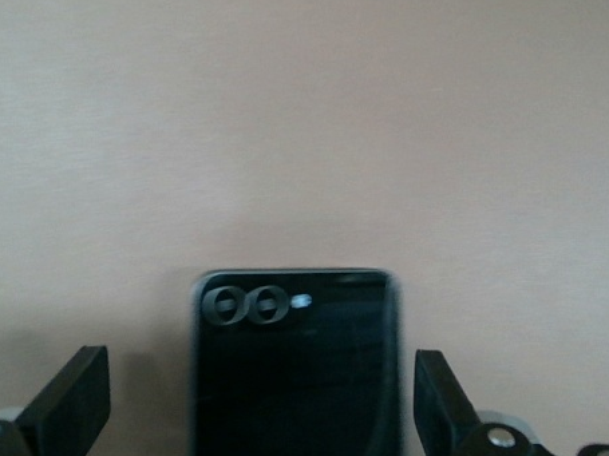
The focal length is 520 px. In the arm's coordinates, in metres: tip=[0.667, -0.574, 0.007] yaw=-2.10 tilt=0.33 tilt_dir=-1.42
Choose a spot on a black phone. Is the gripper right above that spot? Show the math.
Black phone: at (296, 399)
Spot straight below the gripper: (263, 360)
Gap right in the picture ≈ 0.010 m
Gap up in the picture ≈ -0.011 m
Picture right, in the arm's axes = (cos(yaw), sin(yaw)) = (cos(-2.10), sin(-2.10)) = (-0.505, -0.863)
Picture up, in the arm's axes = (-sin(yaw), cos(yaw)) = (0.863, -0.505)
Move = gap right × picture right + gap up × picture up = 0.010 × (-0.505, -0.863) + (-0.011) × (0.863, -0.505) = (-0.015, -0.003) m
Target = tip + move = (0.667, -0.574) + (-0.015, -0.003) = (0.652, -0.577) m
Length of the move = √((-0.015)² + (-0.003)²) = 0.015 m
Lined up (within 0.02 m)? 0.015 < 0.02, so yes
